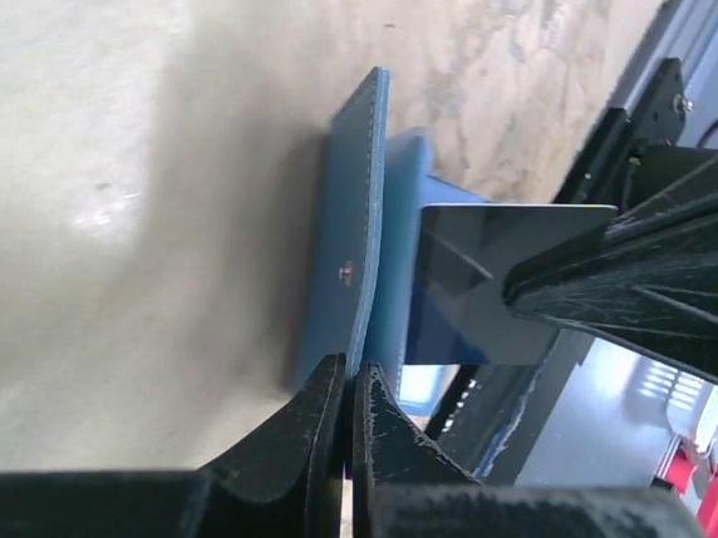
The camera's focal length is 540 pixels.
The distance from the camera to pixel (129, 238) is 157 millimetres.
The depth at pixel (609, 462) is 527 millimetres.
The camera's distance to pixel (40, 480) comes out to 33 millimetres.
The actual distance between pixel (455, 320) and pixel (609, 462) is close to 453 millimetres.
